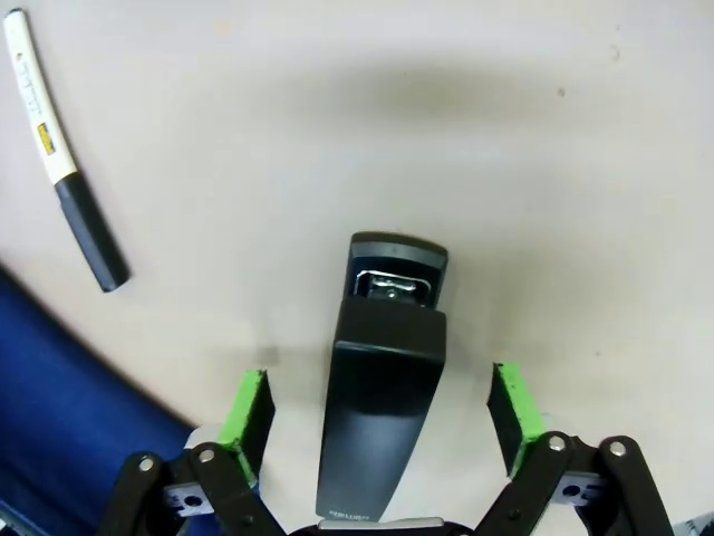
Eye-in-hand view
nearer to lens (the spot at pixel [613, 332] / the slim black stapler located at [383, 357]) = the slim black stapler located at [383, 357]
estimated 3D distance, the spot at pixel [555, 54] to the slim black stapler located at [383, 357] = 10.9 cm
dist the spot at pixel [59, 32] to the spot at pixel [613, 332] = 25.9 cm
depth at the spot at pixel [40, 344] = 15.1 cm
